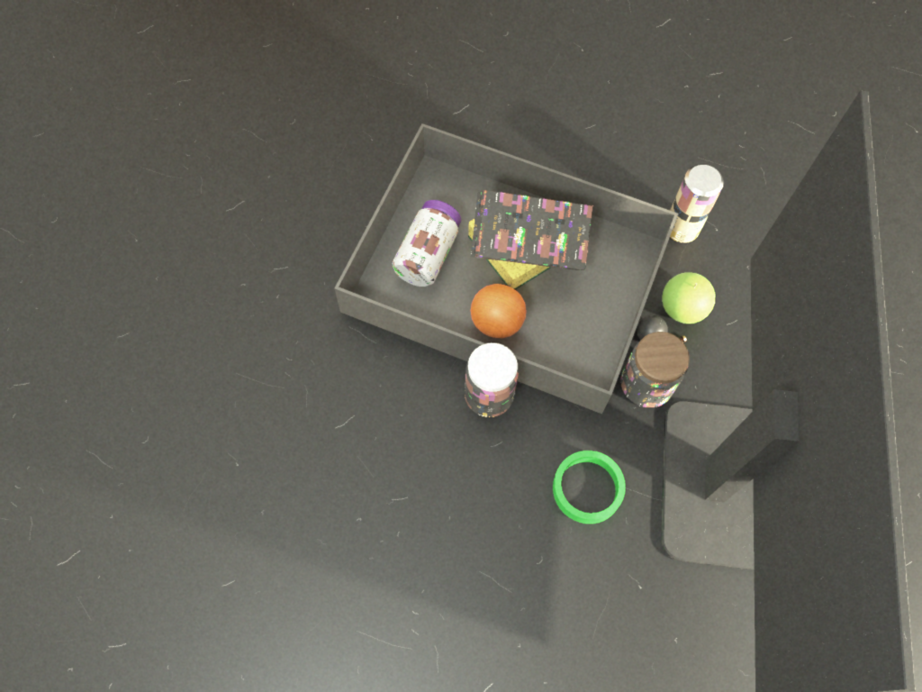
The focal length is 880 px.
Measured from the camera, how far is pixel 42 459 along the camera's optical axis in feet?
3.878

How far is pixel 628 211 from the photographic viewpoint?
129.8 centimetres

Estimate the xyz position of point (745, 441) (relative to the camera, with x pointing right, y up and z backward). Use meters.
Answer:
(0.328, -0.111, -1.018)

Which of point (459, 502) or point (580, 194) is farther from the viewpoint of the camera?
point (580, 194)

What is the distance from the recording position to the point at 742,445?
1026 mm

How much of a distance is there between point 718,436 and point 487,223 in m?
0.427

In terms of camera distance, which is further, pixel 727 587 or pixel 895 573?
pixel 727 587

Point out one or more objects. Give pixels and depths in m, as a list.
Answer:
- jar [427,243]: 1.244 m
- monitor [808,445]: 0.893 m

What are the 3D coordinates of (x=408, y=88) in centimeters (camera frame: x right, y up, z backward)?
(-8.6, 41.9, -143.6)

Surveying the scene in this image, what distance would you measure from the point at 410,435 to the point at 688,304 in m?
0.425

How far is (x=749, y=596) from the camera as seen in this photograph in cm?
112.4

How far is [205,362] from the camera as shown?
1.241 metres

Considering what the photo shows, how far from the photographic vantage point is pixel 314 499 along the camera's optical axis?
1.166m

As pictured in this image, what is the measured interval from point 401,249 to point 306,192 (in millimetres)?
208

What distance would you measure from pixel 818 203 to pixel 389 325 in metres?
0.584

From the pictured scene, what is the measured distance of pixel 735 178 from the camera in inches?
54.20

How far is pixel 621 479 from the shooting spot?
1.158 metres

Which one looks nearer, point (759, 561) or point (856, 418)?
point (856, 418)
